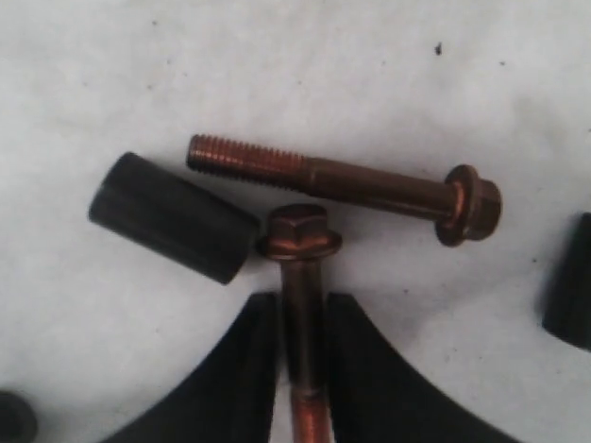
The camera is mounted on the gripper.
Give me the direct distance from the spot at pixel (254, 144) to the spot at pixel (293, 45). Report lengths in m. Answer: ~0.026 m.
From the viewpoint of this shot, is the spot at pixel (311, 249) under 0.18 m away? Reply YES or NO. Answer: YES.
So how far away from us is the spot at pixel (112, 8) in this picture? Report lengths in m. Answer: ~0.107 m.
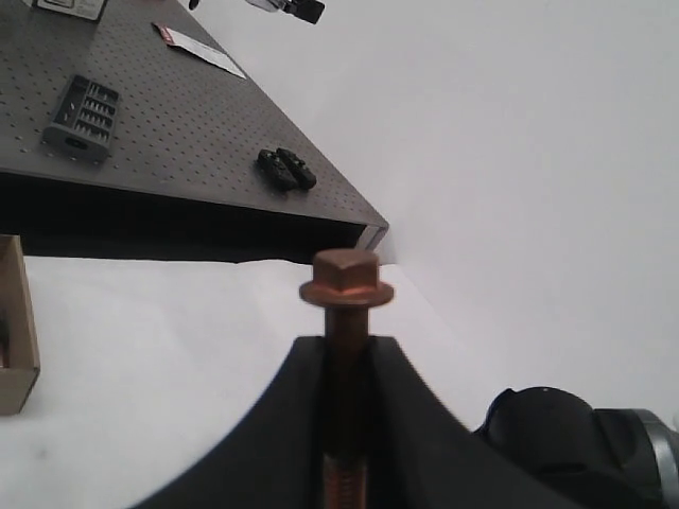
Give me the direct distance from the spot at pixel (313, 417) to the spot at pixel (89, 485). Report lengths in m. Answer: ~0.372 m.
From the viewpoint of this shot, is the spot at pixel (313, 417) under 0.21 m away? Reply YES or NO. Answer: YES.
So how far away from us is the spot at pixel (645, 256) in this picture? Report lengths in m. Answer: ~0.719 m.
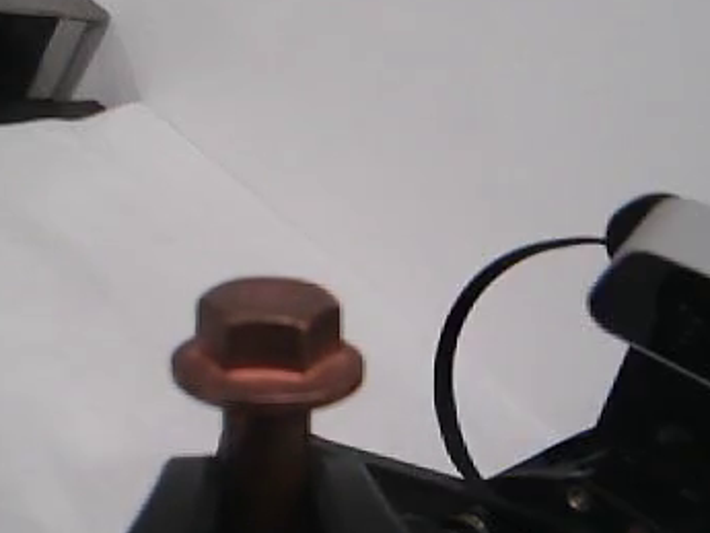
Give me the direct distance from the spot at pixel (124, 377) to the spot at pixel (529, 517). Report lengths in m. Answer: ~0.343 m.
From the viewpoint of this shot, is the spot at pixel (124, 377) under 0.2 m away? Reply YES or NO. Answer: NO.
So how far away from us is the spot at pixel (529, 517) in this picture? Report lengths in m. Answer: ~0.194 m.
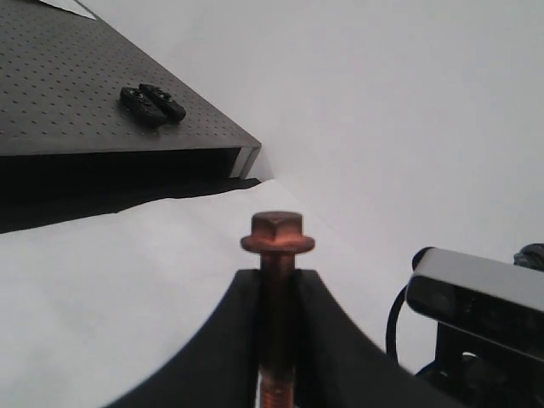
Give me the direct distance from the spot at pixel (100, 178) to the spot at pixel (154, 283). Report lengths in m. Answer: ~0.188 m.
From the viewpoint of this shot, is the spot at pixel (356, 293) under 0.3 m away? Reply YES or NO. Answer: NO.
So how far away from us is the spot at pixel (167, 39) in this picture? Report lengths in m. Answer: ~0.983 m.
